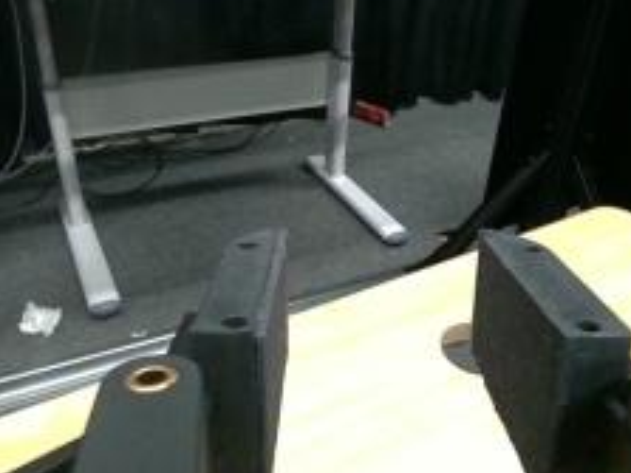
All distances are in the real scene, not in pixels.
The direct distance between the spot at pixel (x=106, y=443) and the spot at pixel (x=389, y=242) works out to 5.1 ft.
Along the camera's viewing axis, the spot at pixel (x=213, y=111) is 5.3 ft out.
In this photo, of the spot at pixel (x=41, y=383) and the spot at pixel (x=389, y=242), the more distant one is the spot at pixel (x=389, y=242).
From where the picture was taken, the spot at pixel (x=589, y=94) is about 4.4 ft away.
